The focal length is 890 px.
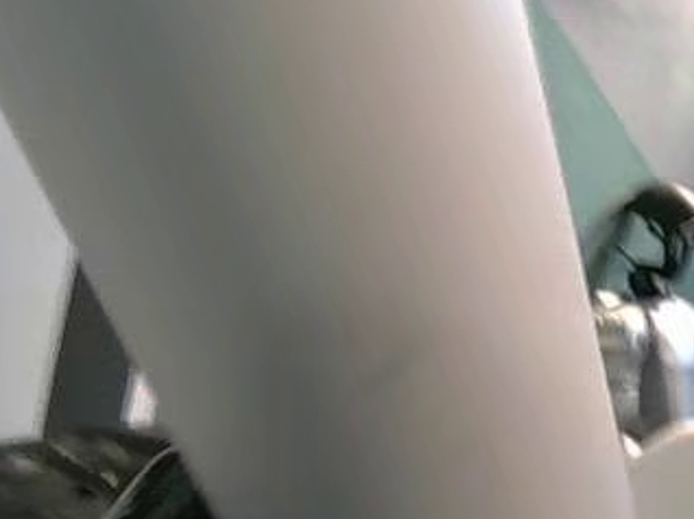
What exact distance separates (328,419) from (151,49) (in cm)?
2.6

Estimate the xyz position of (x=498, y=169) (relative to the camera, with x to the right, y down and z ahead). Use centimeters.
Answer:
(1.0, -0.6, 6.0)

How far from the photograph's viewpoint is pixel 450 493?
0.201 feet

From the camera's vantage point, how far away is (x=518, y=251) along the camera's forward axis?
2.42 inches

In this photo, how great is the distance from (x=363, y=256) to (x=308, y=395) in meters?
0.01

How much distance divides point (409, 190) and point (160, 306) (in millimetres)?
19

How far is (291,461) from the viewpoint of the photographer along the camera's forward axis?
6.2 centimetres

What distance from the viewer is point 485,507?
0.204 feet

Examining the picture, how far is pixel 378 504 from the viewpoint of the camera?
0.06m

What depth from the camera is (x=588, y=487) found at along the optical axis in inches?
2.65

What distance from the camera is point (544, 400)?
0.06m

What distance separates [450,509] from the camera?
62 millimetres

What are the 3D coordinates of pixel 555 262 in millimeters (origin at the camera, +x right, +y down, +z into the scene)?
(15, 0, 64)

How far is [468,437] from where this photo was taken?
0.200ft

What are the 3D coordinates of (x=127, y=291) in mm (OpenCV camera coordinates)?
(-15, 2, 64)
